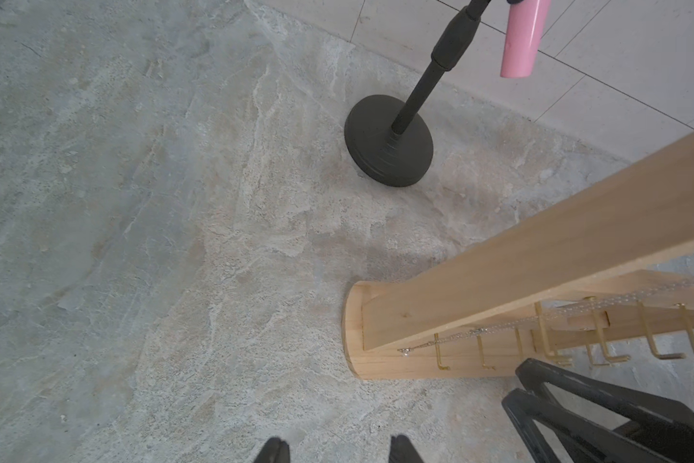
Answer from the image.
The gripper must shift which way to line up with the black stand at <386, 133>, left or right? Right, no doubt.
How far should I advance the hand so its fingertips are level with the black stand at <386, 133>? Approx. 33.5 centimetres.
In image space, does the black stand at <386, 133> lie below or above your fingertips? In the frame, the black stand at <386, 133> is above the fingertips.
